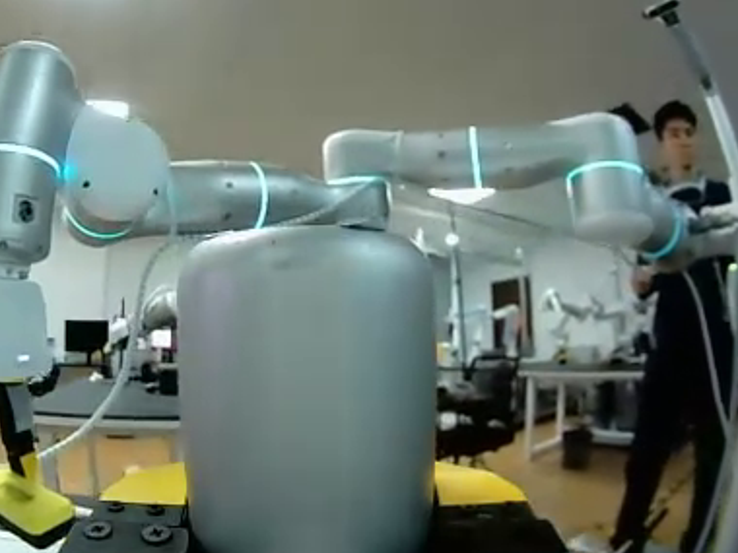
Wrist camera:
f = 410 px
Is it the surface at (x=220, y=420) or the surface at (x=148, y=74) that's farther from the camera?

the surface at (x=148, y=74)

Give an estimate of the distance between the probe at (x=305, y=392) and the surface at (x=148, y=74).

roughly 2.80 m

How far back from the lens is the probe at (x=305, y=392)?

roughly 0.06 m

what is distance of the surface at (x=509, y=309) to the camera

roughly 5.27 m

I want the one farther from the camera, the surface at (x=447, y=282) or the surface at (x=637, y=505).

the surface at (x=447, y=282)

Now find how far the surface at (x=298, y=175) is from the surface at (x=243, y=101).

roughly 2.48 m

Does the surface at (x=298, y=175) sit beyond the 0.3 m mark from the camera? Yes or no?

yes

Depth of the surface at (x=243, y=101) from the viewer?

roughly 2.62 m

